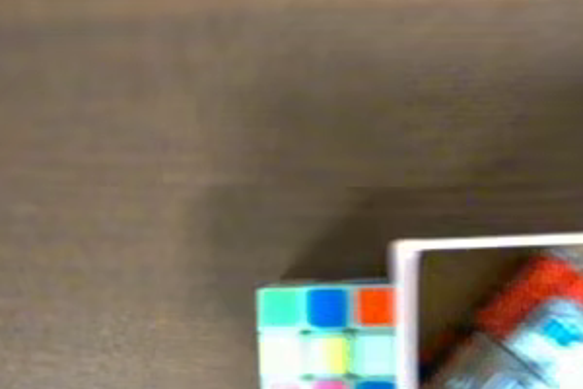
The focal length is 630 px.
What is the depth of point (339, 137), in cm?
30.3
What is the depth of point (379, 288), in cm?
24.9
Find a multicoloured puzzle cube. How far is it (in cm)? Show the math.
Pixel: (325, 319)
Opposite edges: (259, 352), (393, 352)
Size in pixels = 393 - 259 = 134 px
True size ~ 5.4 cm
Distance = focal length * true size / size in pixels = 630 * 5.4 / 134 = 25.4 cm
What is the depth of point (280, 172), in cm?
30.8
